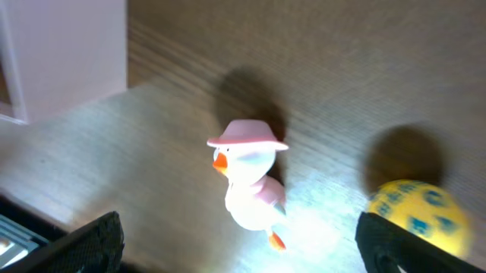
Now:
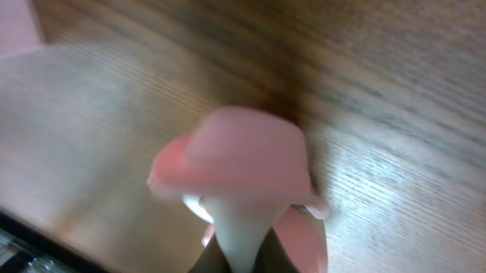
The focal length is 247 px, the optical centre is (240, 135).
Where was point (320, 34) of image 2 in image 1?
[275, 94]
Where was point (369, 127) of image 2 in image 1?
[299, 135]
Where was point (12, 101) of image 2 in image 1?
[86, 119]
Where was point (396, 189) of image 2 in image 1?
[314, 168]
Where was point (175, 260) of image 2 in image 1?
[181, 236]
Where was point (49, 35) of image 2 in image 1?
[132, 84]
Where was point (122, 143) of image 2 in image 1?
[162, 147]
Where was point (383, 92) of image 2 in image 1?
[303, 119]
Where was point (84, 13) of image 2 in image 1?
[158, 75]
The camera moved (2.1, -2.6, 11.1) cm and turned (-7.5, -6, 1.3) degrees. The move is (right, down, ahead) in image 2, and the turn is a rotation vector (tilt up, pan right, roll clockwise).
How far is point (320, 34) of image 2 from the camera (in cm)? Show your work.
In image 1: (275, 94)
Lens distortion: small
Corrected for the turn = (275, 94) rotated by (7.5, 6, -1.3) degrees = (302, 57)
Parallax in y = 57 - 34 = 23 px
Pixels from centre = 57 - 135 = -78 px
Depth = (focal length · move down - pixels from centre · move ahead) / parallax = (247 · (-2.6) - (-78) · 11.1) / 23 = (-642.2 - (-865.8)) / 23 = 223.6 / 23 = 9.7 cm
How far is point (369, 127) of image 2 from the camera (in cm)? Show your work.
In image 1: (299, 135)
Lens distortion: small
Corrected for the turn = (299, 135) rotated by (7.5, 6, -1.3) degrees = (327, 100)
Parallax in x = 327 - 369 = -42 px
Pixels from centre = 327 - 240 = 87 px
Depth = (focal length · move right - pixels from centre · move ahead) / parallax = (247 · 2.1 - 87 · 11.1) / (-42) = (518.7 - 965.7) / (-42) = -447 / (-42) = 10.6 cm
